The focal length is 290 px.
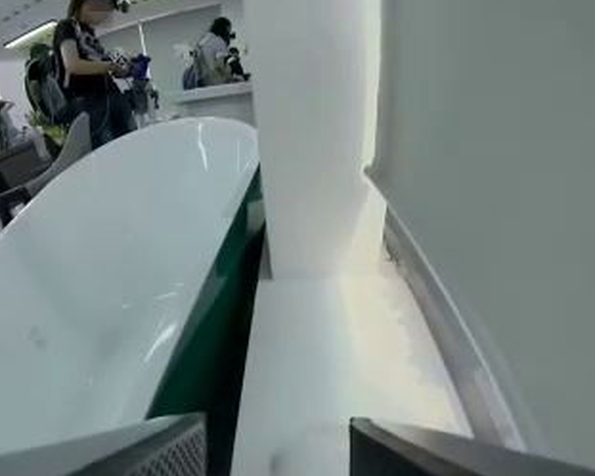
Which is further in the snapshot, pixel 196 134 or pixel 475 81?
pixel 196 134

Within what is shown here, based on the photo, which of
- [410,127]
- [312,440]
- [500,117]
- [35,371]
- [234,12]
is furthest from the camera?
[234,12]

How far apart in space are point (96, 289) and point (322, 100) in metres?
0.658

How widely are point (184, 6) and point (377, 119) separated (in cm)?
576.1

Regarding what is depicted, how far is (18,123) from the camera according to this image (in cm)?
362.5

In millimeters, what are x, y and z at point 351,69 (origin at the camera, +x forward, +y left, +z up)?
(373, -75, 231)

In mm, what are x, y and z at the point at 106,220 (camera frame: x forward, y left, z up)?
(697, 518, 57)

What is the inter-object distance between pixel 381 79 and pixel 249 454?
48.6cm

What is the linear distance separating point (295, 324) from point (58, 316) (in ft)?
1.811

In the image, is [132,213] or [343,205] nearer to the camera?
[343,205]

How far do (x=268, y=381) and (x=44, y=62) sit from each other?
1.879 m

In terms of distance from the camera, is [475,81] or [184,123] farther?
[184,123]

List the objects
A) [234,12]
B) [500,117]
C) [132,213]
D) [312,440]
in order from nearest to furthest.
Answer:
[500,117] → [312,440] → [132,213] → [234,12]

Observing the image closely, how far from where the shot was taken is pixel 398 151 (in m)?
0.351

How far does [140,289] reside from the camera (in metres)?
0.660

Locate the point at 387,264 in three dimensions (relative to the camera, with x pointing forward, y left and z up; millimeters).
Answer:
(510, -162, -46)

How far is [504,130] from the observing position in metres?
0.196

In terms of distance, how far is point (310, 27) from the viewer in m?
0.347

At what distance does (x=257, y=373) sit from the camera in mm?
341

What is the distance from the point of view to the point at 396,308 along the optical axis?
0.424 metres

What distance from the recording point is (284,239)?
1.557 ft

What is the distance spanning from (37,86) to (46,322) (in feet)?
5.060

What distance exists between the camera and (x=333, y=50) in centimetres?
36.2
